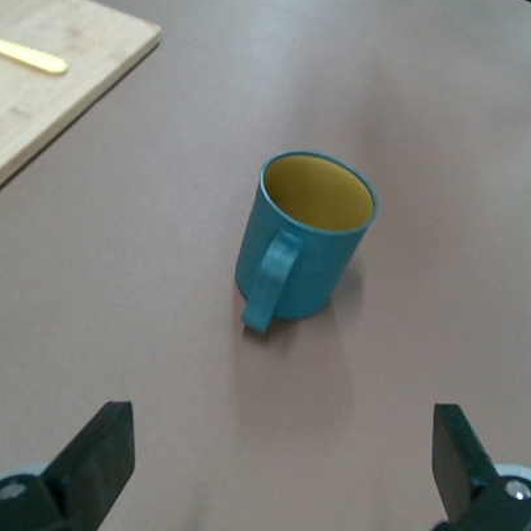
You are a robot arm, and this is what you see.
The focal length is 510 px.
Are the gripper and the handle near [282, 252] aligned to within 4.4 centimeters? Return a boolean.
true
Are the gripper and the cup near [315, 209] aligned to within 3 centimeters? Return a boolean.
false
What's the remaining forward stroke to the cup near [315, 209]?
224 millimeters from the fingertips.
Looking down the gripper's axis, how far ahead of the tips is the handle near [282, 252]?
Roughly 142 millimeters ahead of the tips.
